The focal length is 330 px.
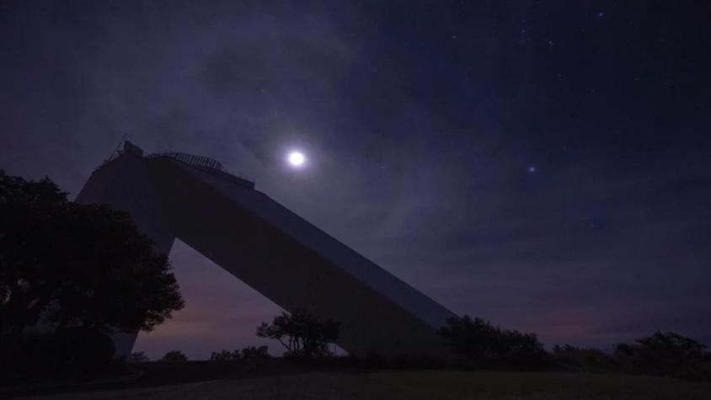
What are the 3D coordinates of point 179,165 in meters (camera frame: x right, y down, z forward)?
(-13.49, -2.64, 25.50)

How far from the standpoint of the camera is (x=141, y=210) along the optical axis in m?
25.9

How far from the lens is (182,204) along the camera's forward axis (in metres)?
27.2

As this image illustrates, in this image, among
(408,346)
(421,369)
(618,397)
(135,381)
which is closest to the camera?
(618,397)

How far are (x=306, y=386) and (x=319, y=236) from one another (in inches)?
600

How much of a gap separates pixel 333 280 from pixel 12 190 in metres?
16.7

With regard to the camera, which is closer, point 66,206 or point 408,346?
point 66,206

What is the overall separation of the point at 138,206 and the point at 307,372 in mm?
19259

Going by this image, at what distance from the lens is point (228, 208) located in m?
24.7

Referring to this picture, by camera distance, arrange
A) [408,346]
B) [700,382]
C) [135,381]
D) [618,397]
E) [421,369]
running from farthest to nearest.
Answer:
[408,346]
[421,369]
[135,381]
[700,382]
[618,397]

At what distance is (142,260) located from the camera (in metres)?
14.7

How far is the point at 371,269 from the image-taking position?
78.0 feet

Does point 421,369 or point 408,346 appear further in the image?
point 408,346

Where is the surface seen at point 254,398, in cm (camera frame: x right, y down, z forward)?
(-242, 479, 803)

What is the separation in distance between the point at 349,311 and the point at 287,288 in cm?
584

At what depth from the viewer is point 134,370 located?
1443cm

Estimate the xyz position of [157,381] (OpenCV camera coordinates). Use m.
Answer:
(-7.35, 6.74, 12.41)

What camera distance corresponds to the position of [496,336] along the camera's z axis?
17938 mm

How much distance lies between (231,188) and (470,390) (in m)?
21.4

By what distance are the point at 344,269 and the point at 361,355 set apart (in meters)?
5.52

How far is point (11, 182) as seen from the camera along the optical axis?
1383 centimetres

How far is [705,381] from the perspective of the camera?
10281 millimetres

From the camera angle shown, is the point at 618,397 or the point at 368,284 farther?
the point at 368,284
